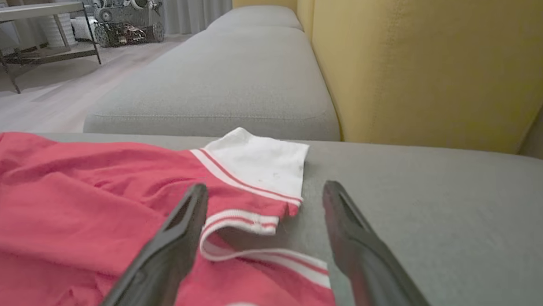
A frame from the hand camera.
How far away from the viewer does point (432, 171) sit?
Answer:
~33.6cm
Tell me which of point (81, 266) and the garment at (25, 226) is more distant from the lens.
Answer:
The garment at (25, 226)
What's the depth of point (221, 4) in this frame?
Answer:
~345.6cm
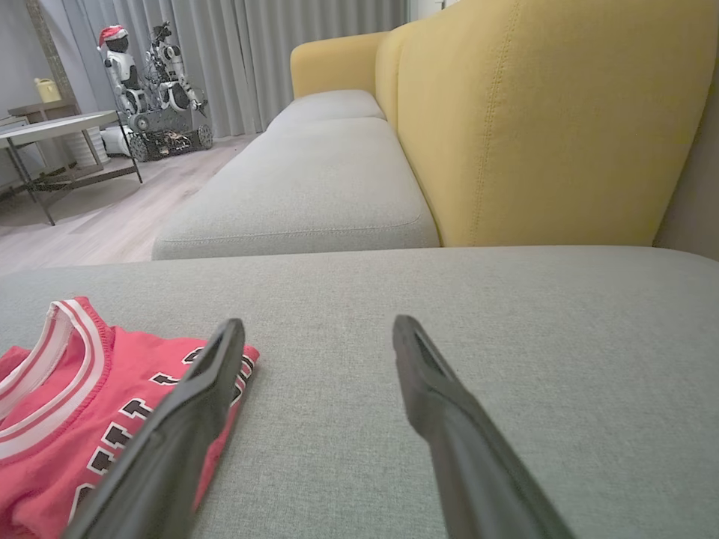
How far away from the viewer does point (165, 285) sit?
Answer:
~43.9cm
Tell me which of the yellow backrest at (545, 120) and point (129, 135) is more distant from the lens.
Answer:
Point (129, 135)
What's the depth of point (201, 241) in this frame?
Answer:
~67.6cm
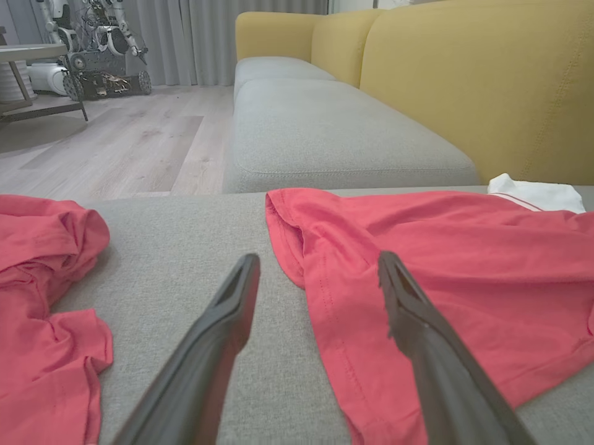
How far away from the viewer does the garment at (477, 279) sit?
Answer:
~22.5cm
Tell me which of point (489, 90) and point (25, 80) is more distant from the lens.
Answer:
Point (25, 80)
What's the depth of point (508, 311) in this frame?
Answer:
~22.1cm
